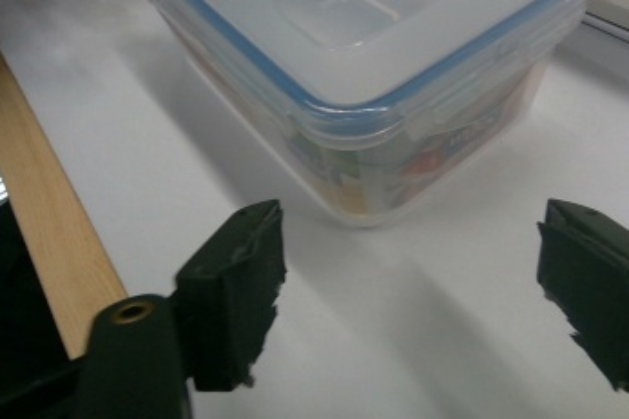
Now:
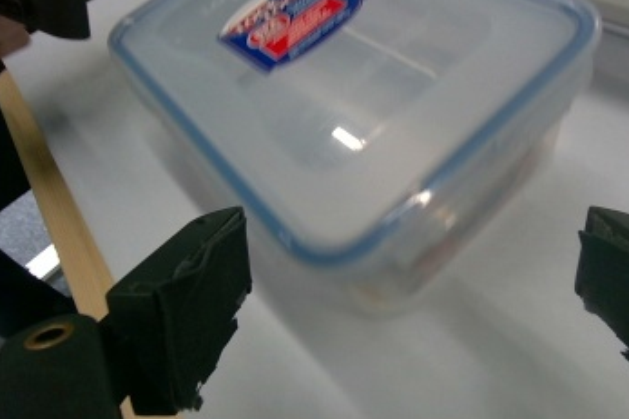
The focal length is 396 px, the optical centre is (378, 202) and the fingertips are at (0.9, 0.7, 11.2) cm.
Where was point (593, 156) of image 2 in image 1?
[566, 117]
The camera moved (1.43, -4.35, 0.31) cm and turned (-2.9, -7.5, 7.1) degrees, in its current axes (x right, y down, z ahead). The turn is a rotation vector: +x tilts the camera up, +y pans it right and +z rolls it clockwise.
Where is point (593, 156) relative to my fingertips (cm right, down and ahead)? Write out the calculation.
In image 1: (566, 117)
Lens distortion: small
Corrected for the turn = (566, 117) rotated by (2.9, 7.5, -7.1) degrees = (623, 60)
Parallax in y = 60 - 156 = -96 px
Pixels from centre = 60 - 202 = -142 px
Depth = (focal length * move down - pixels from centre * move ahead) / parallax = (396 * (-4.35) - (-142) * 0.31) / (-96) = (-1722.6 - (-44.02)) / (-96) = -1678.58 / (-96) = 17.5 cm
Right of the camera = (x - centre x) * depth / focal length = (593 - 378) * 17.5 / 396 = 9.5 cm
Down from the camera = (y - centre y) * depth / focal length = (156 - 202) * 17.5 / 396 = -2.0 cm
From the fingertips = (right, down, depth) - fingertips = (9.5, -2.0, 17.5) - (0.9, 0.7, 11.2) = (8.6, -2.7, 6.3) cm
Between the fingers? no
